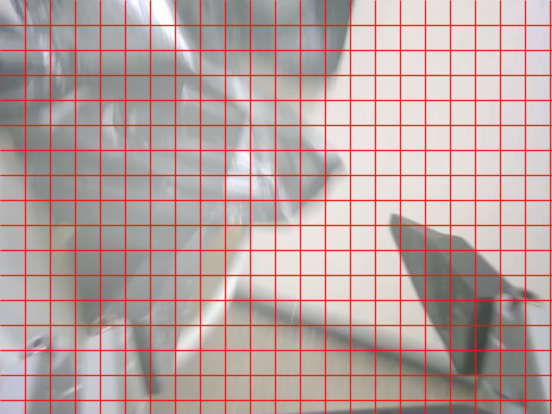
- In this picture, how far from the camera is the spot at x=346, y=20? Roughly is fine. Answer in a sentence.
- The spot at x=346, y=20 lies at roughly 17 in from the camera.
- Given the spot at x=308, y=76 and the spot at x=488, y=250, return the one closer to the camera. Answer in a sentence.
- Of the spot at x=308, y=76 and the spot at x=488, y=250, nearest the camera position is the spot at x=308, y=76.
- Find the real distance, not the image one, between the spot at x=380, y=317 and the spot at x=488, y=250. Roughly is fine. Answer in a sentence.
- The distance separating the spot at x=380, y=317 and the spot at x=488, y=250 is roughly 10 in.
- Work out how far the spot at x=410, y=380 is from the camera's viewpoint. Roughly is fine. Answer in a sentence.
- The distance from the camera to the spot at x=410, y=380 is 23 in.
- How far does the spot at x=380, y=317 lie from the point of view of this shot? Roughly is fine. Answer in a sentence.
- The camera sees the spot at x=380, y=317 at a depth of 27 in.
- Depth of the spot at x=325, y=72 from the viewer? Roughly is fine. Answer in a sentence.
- The estimated depth of the spot at x=325, y=72 from the camera is 18 in.
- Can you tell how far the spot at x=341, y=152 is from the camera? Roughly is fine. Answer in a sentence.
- The spot at x=341, y=152 has a depth from the camera of 21 in.
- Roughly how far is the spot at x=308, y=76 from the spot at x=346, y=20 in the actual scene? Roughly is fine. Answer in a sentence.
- The direct distance between the spot at x=308, y=76 and the spot at x=346, y=20 works out to 4 in.
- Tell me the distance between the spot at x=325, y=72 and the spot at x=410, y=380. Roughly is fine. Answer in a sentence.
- As the crow flies, the spot at x=325, y=72 to the spot at x=410, y=380 is 20 in.
